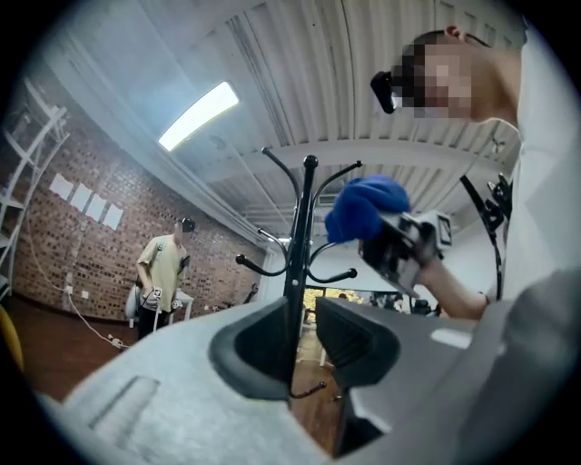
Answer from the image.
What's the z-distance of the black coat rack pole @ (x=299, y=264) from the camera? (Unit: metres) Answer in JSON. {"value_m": 0.272}
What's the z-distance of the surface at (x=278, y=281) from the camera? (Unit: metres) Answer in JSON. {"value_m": 4.194}
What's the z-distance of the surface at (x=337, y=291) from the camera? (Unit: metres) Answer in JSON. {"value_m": 3.799}
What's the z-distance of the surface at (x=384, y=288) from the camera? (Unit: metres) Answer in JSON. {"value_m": 3.378}
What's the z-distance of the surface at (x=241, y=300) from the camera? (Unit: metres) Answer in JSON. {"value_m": 3.455}
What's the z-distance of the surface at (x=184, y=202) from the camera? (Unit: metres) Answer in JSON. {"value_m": 2.029}
